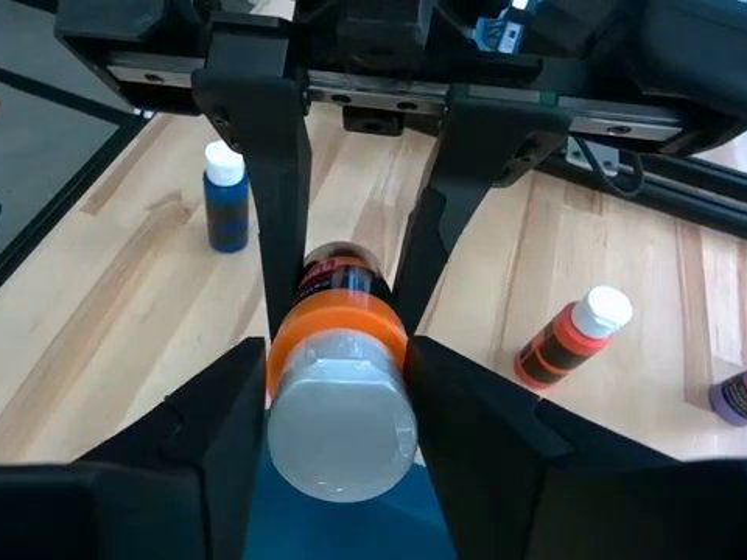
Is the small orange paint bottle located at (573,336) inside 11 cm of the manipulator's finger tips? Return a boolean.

false

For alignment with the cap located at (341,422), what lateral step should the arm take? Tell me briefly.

Probably 0.3 cm to the left.

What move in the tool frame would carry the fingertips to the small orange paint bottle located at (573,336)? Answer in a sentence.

Move 16.2 cm to the right, 9.3 cm down and 19.0 cm forward.

